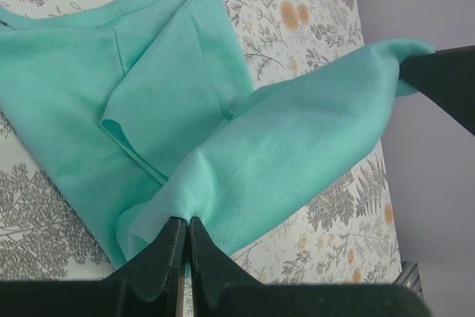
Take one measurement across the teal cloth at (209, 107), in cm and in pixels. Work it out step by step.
Real span ≈ 24.2 cm
Opposite edges: (27, 146), (398, 68)
Span in the image = √((398 - 27)² + (146 - 68)²) = 379 px
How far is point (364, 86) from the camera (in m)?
0.196
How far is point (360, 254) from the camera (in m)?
0.544
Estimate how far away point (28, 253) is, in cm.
22.5
